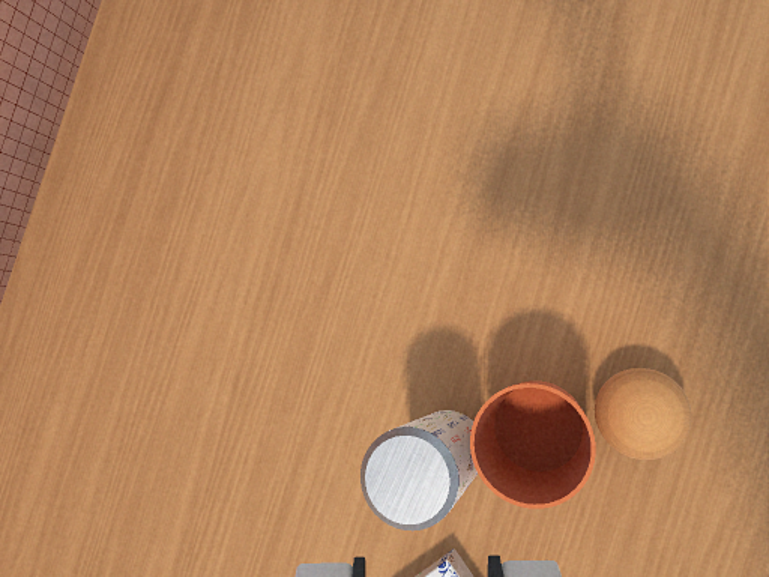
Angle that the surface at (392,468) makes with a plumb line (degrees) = 90
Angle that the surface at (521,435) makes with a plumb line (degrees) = 90
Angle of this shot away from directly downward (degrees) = 16
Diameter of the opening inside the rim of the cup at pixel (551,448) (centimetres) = 6
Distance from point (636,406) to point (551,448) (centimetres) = 8
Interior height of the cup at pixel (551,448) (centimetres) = 10
